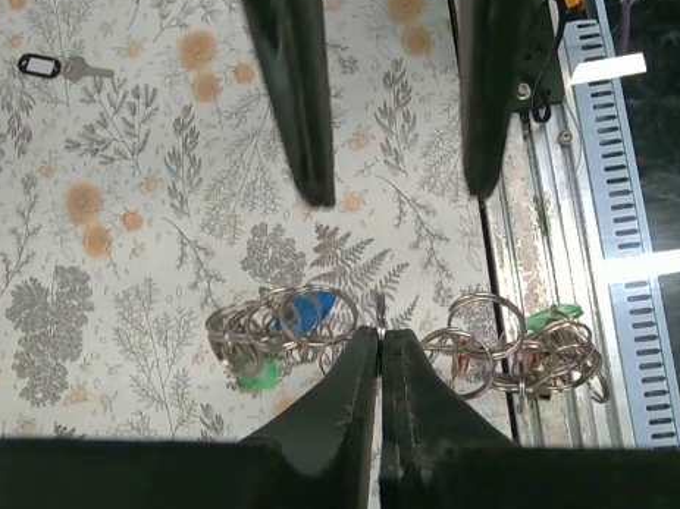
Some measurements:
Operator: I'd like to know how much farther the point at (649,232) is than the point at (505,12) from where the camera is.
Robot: 374 mm.
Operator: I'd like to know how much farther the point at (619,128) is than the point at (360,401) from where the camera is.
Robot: 373 mm.
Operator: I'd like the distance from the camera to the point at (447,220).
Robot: 488 mm.
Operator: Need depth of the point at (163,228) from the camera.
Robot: 543 mm.
